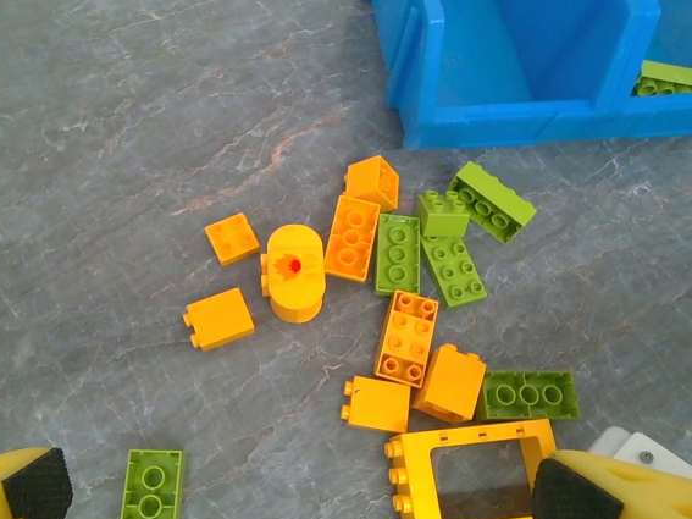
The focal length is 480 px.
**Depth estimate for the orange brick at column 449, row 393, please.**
Roughly 12 in

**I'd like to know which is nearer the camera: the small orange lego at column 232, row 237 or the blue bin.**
The small orange lego

